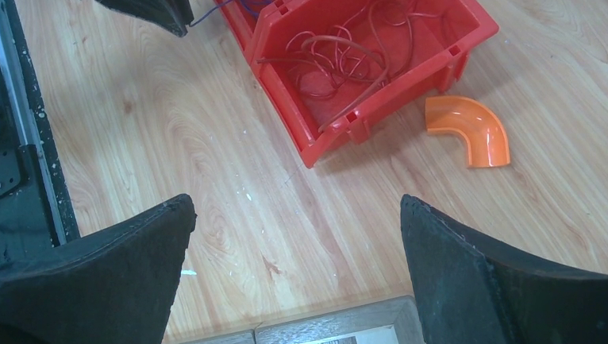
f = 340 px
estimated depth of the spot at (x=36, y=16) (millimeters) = 483
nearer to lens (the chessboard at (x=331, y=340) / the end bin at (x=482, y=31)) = end bin
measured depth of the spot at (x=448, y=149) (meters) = 0.309
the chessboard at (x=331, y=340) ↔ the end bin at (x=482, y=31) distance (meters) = 0.269
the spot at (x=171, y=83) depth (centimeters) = 40.3
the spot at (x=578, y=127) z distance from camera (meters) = 0.283
